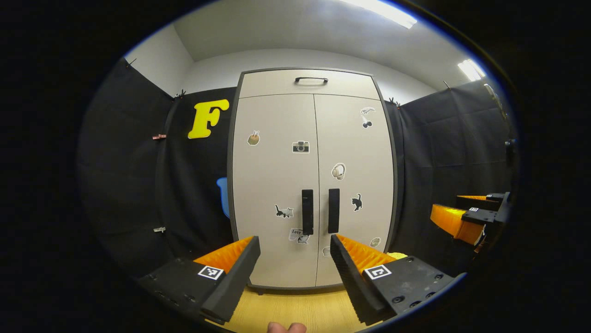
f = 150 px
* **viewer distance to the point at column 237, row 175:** 41.5 centimetres
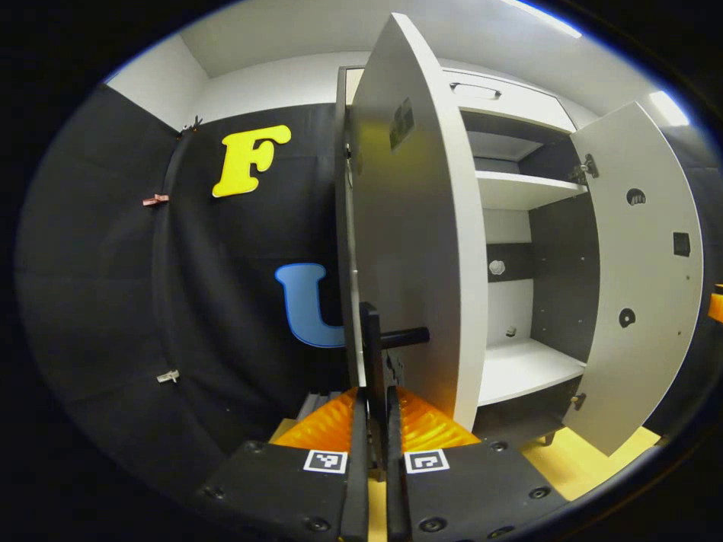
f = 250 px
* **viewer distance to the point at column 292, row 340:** 74.4 centimetres
